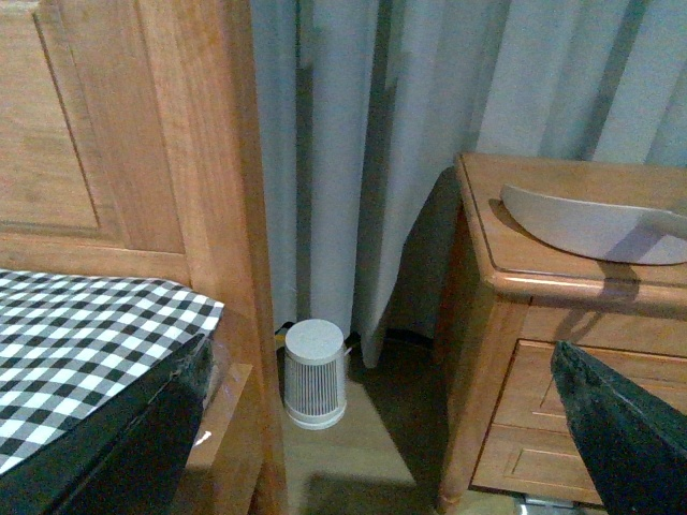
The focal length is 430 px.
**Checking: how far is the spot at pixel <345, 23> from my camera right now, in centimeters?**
63.5 cm

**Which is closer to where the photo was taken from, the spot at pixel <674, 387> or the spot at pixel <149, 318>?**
The spot at pixel <149, 318>

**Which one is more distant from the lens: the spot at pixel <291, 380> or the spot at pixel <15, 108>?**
The spot at pixel <291, 380>

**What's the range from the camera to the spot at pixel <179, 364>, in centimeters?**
8.8 cm

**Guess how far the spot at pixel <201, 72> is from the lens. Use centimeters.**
28.5 cm

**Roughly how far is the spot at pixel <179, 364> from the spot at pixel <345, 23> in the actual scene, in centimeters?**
66.7 cm

